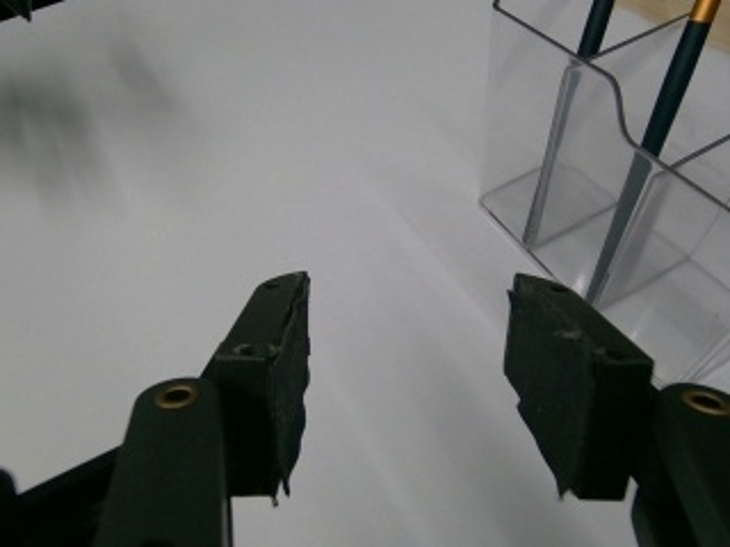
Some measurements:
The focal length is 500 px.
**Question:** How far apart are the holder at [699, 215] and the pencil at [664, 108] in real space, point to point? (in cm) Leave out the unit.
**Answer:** 5.8

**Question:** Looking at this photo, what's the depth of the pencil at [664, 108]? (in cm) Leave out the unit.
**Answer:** 17.6

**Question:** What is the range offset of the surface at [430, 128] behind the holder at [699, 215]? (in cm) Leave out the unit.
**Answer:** 15.9

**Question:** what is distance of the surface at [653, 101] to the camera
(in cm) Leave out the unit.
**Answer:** 19.3

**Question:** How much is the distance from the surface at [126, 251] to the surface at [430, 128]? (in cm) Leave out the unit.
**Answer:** 18.8

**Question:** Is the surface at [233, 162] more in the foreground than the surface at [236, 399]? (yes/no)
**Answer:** No.

